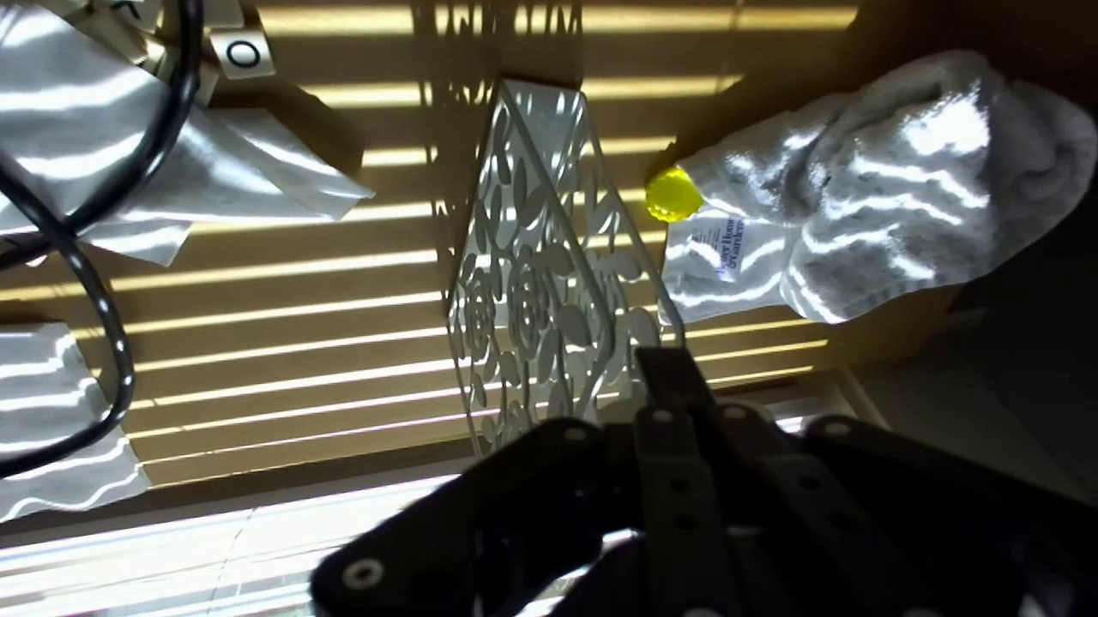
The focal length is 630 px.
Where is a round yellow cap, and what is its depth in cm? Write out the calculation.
Location: (673, 195)
Endpoints: (647, 211), (692, 183)
Apparent size = √((692 − 647)² + (211 − 183)²) = 53 px
Actual size ≈ 2.8 cm
Depth = focal length × actual size / apparent size = 630 × 2.8 / 53 = 33.3 cm
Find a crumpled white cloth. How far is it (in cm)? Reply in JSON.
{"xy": [892, 188], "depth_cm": 33.2}
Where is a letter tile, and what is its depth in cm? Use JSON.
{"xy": [244, 54], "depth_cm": 24.4}
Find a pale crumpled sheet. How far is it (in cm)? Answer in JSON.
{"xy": [257, 170], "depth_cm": 26.6}
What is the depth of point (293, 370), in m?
0.38
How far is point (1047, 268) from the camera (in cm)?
50.8
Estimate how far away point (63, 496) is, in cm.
39.5
